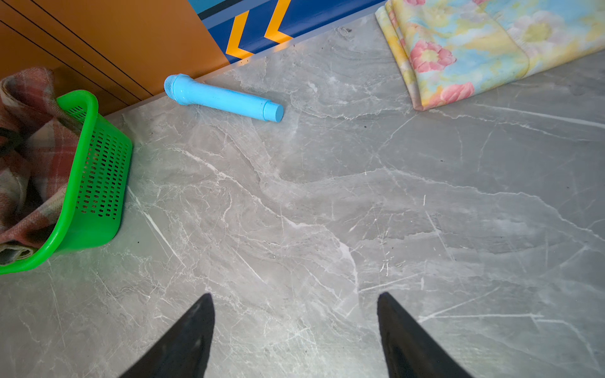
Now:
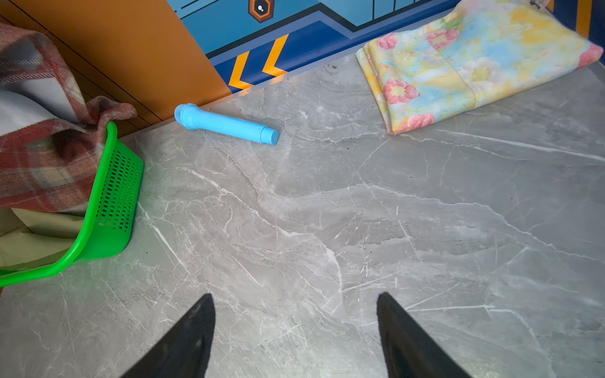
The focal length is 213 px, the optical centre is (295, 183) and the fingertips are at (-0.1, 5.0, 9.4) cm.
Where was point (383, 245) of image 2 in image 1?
[407, 240]
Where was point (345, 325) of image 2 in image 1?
[361, 330]
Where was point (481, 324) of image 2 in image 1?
[526, 336]
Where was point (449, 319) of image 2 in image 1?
[486, 328]
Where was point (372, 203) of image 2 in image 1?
[395, 192]
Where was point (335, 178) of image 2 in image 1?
[350, 161]
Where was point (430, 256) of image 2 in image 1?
[464, 254]
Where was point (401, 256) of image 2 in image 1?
[428, 253]
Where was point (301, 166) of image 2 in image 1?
[309, 147]
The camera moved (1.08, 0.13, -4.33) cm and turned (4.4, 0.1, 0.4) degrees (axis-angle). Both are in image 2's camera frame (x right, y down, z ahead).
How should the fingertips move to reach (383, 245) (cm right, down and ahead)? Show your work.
Same point in image 1: (407, 240)
Lens distortion: small
With the camera's turn undone = (407, 240) rotated by (-4.4, -0.1, -0.4) degrees = (410, 257)
Shift in x = 410 - 383 = 27 px
Pixels from centre = 410 - 295 = 115 px
Depth = (focal length * move right - pixels from centre * move ahead) / shift = (213 * 1.08 - 115 * (-4.33)) / 27 = (230.04 - (-497.95)) / 27 = 727.99 / 27 = 27.0 cm
Right of the camera: about 11.2 cm
Down from the camera: about 7.4 cm
Offset = (right, down, depth) - fingertips = (11.2, 7.4, 27.0) - (-0.1, 5.0, 9.4) = (11.3, 2.4, 17.6) cm
Between the fingers? no
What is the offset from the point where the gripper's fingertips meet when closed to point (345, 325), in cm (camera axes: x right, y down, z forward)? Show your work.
Same point in image 1: (361, 330)
Lens distortion: small
With the camera's turn undone = (361, 330) rotated by (-4.4, -0.1, -0.4) degrees = (366, 355)
Shift in y = 355 - 325 = 30 px
Pixels from centre = 355 - 183 = 172 px
Depth = (focal length * move down - pixels from centre * move ahead) / shift = (213 * 0.13 - 172 * (-4.33)) / 30 = (27.69 - (-744.76)) / 30 = 772.45 / 30 = 25.7 cm
Right of the camera: about 6.1 cm
Down from the camera: about 16.1 cm
Offset = (right, down, depth) - fingertips = (6.1, 16.1, 25.7) - (-0.1, 5.0, 9.4) = (6.2, 11.1, 16.3) cm
Between the fingers? no
